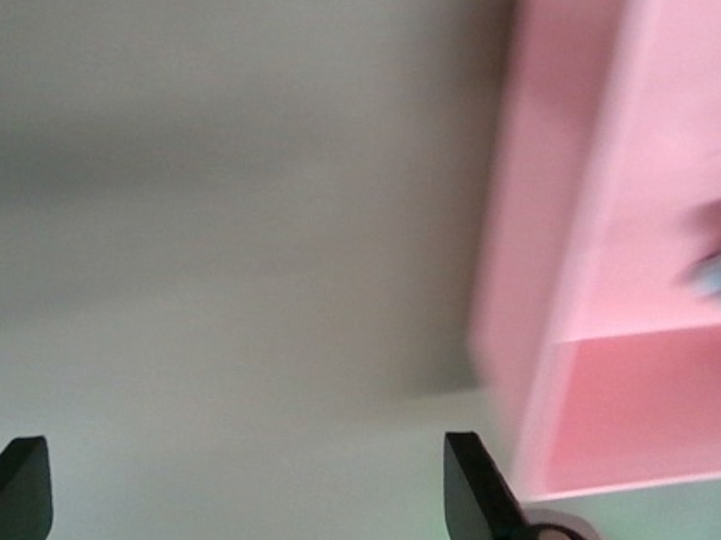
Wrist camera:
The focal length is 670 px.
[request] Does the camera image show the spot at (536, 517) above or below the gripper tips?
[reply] Below.
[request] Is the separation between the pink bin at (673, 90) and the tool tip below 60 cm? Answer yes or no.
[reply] Yes.
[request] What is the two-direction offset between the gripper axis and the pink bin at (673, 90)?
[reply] Right 20.4 cm, up 9.5 cm.
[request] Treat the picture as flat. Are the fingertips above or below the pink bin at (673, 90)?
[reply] Below.
